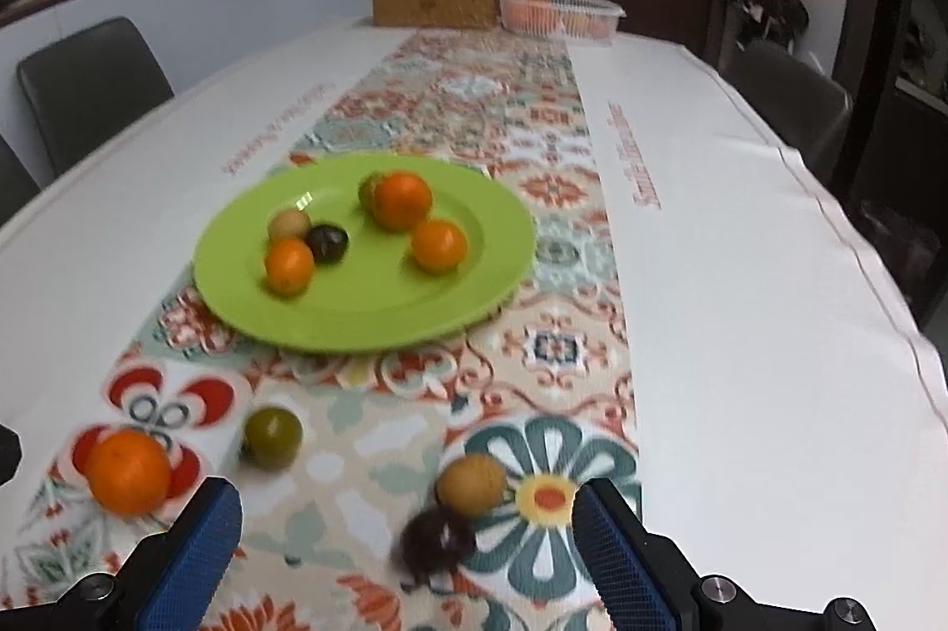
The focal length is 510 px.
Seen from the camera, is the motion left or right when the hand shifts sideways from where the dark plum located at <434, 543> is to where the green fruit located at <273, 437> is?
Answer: left
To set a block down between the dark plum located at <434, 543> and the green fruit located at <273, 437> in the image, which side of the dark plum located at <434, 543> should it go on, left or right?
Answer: left
